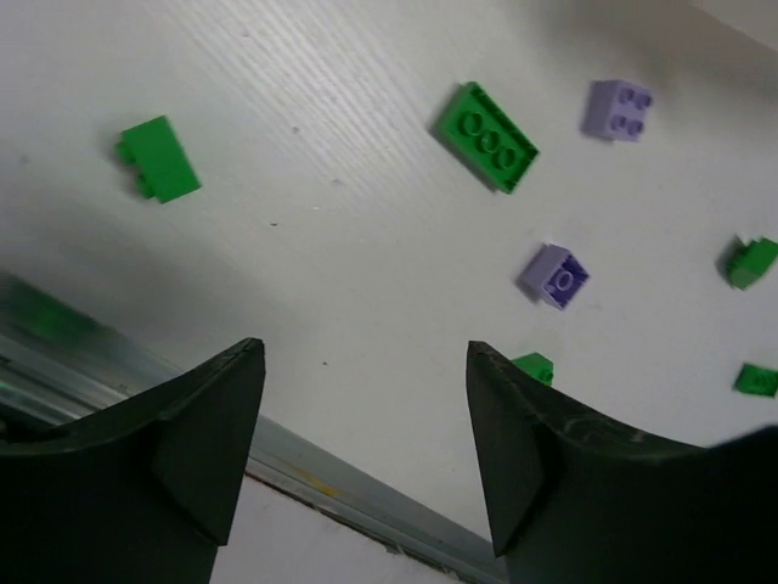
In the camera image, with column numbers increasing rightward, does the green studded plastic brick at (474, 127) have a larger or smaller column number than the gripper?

larger

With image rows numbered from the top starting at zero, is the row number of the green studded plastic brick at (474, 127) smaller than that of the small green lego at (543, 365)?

yes

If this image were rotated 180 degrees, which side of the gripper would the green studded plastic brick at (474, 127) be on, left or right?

left

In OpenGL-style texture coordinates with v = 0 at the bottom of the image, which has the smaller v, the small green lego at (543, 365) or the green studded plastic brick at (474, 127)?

the small green lego

